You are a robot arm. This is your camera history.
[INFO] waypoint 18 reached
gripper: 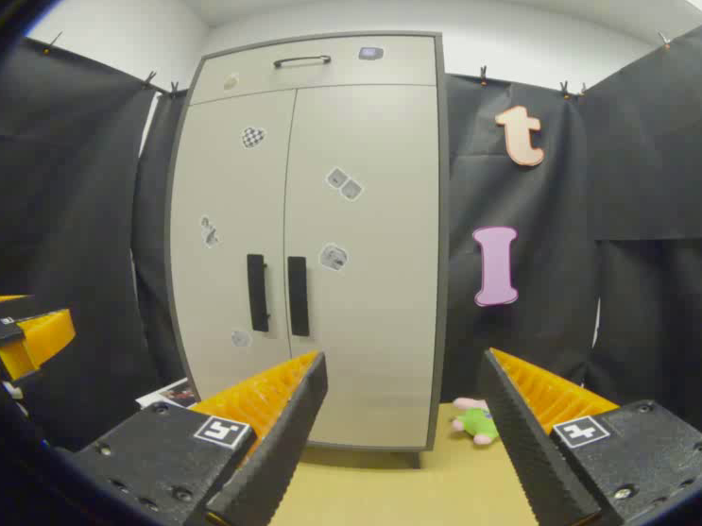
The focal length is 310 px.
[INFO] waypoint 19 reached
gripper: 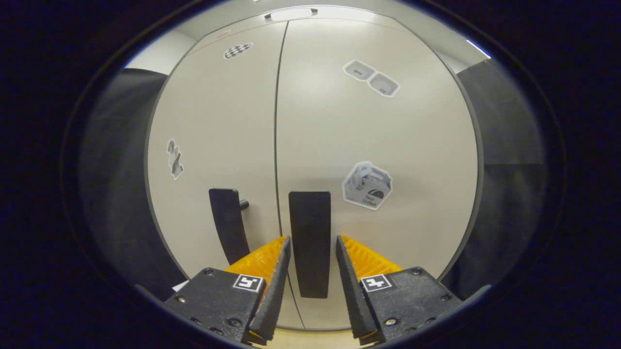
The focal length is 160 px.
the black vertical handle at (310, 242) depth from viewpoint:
13 centimetres.
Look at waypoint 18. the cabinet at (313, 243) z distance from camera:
50 centimetres.
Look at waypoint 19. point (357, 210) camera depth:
14 centimetres.
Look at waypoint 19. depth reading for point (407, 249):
14 centimetres.
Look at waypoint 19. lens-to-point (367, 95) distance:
13 centimetres.
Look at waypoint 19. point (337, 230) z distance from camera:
15 centimetres.
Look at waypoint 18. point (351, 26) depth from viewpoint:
104 centimetres.
